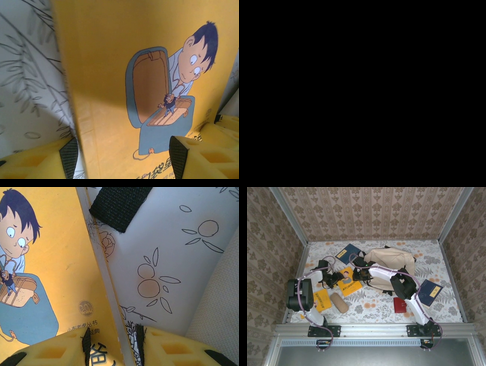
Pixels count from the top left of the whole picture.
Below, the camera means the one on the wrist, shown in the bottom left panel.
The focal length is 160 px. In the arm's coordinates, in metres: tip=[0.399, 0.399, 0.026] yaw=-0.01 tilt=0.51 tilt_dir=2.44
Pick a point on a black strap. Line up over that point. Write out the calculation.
Black strap: pixel (121, 201)
Spot straight below the gripper: (114, 333)
Gap right in the picture ≈ 0.004 m
Gap up in the picture ≈ 0.076 m
Picture right, in the arm's axes = (cos(yaw), sin(yaw)) = (cos(-0.01), sin(-0.01)) = (1.000, -0.010)
Picture up, in the arm's axes = (-sin(yaw), cos(yaw)) = (0.010, 1.000)
Move = gap right · picture right + gap up · picture up = 0.004 · (1.000, -0.010) + 0.076 · (0.010, 1.000) = (0.005, 0.076) m
Goal = tip + move = (0.399, 0.399) + (0.005, 0.076) = (0.404, 0.475) m
Distance to move = √(0.005² + 0.076²) = 0.076 m
Lined up to begin with (within 0.02 m)? 0.076 ≥ 0.02, so no
